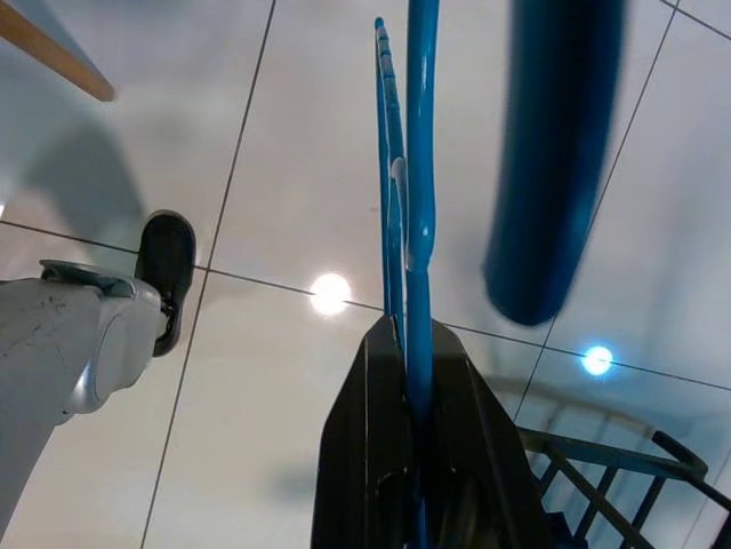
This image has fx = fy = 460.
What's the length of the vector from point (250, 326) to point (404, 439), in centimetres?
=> 63.3
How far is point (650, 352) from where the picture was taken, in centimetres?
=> 85.0
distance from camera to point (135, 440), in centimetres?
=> 67.1
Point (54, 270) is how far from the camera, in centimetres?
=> 34.9
